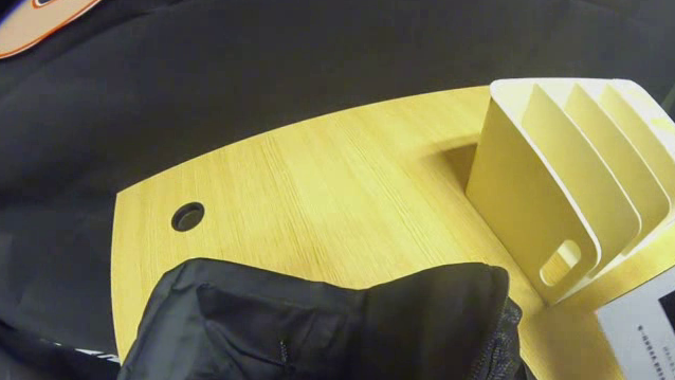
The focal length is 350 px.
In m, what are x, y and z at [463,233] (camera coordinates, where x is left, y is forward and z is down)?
(-0.166, 0.421, 0.062)

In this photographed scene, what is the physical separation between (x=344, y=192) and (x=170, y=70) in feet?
1.091

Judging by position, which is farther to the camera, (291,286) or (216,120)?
(216,120)

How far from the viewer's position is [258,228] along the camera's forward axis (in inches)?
18.01

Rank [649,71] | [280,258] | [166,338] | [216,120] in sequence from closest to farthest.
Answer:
1. [166,338]
2. [280,258]
3. [216,120]
4. [649,71]

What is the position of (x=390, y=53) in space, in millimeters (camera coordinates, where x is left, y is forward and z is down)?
(-76, 539, -271)

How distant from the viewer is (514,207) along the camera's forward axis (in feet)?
1.166

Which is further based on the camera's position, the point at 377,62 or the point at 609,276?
the point at 377,62

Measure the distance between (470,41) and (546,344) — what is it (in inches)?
22.64

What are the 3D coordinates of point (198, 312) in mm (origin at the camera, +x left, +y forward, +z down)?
(151, 312, 133)

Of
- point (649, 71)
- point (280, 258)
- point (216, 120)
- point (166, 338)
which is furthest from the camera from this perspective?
point (649, 71)

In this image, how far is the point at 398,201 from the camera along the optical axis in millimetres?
469

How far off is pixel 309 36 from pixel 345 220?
0.314 m

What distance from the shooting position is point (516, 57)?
606 mm

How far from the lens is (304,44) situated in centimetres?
46.8

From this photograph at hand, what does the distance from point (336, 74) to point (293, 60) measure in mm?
86

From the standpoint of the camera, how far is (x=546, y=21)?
51.4 cm

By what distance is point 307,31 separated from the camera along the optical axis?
1.469 feet

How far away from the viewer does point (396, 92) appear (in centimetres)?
63.0

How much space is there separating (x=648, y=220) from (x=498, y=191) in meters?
0.217

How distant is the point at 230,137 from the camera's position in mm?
575

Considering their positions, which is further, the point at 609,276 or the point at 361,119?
the point at 361,119

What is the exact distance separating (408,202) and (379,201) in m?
0.042
